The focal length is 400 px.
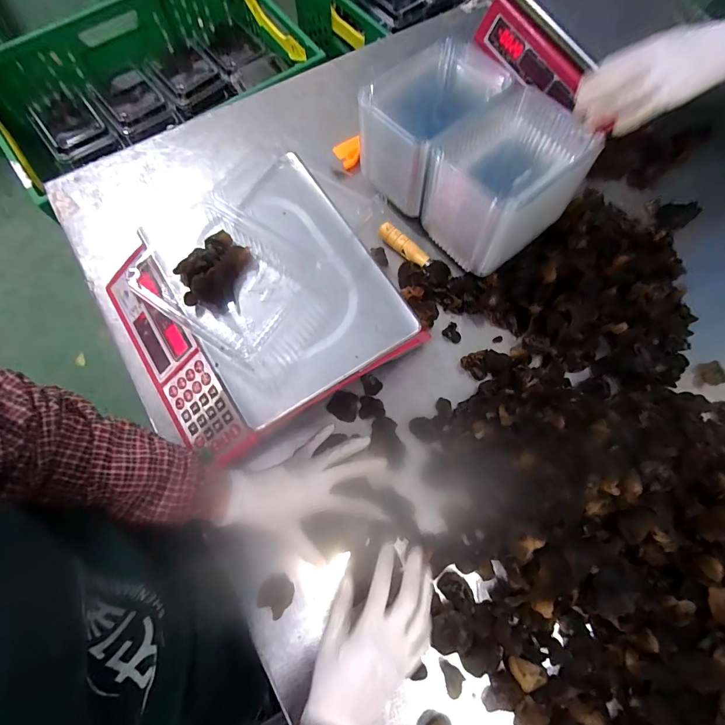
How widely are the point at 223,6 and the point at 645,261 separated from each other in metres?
0.960

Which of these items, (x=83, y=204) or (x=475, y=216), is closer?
(x=475, y=216)

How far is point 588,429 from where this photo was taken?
481 mm

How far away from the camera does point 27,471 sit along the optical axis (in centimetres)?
30.9

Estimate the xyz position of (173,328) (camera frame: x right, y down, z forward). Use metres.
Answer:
(-0.236, -0.042, 0.498)

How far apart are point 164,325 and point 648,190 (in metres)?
0.754

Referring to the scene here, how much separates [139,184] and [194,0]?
49.0 centimetres

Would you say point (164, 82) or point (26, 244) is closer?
point (164, 82)

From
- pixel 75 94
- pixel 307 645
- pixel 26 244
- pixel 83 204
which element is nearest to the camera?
pixel 307 645

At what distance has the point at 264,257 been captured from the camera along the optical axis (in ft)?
1.602

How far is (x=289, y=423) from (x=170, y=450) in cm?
15.9

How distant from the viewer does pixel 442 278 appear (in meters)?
0.580

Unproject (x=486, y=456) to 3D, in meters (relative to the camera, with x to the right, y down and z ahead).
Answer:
(0.155, 0.118, 0.498)

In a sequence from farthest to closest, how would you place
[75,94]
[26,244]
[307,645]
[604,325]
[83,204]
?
1. [26,244]
2. [75,94]
3. [83,204]
4. [604,325]
5. [307,645]

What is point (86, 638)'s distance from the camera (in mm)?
253

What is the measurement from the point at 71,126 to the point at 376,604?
107.4 centimetres

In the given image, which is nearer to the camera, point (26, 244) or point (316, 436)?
point (316, 436)

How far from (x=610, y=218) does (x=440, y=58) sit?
344 millimetres

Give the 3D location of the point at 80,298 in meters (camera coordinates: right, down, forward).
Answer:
(-1.056, -0.239, 1.490)

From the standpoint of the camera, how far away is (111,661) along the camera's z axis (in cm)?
25.4

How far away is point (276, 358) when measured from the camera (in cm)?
44.5

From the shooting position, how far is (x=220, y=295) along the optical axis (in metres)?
0.460

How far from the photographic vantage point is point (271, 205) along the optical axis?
1.653 ft
